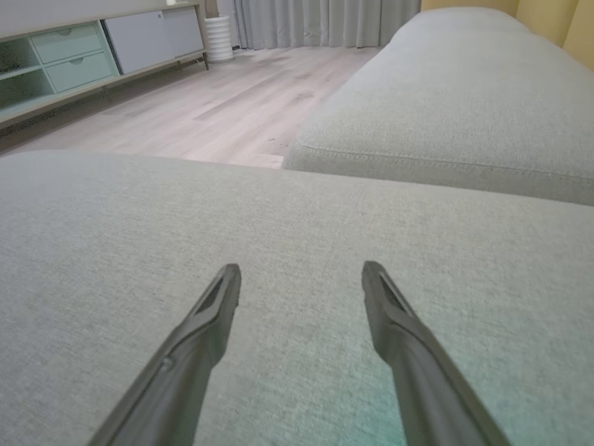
Give the depth of the spot at (x=512, y=280) relative to the camera.
Answer:
Around 6.4 inches.
How far does the camera sit from the spot at (x=163, y=277)?
Answer:
About 7.1 inches from the camera.
Report the depth difference of the spot at (x=506, y=162) with respect to the spot at (x=96, y=387).
Answer:
My estimate is 9.5 inches.
Is the spot at (x=69, y=75) at less than 49 inches from the camera? Return a boolean.
Answer:
False
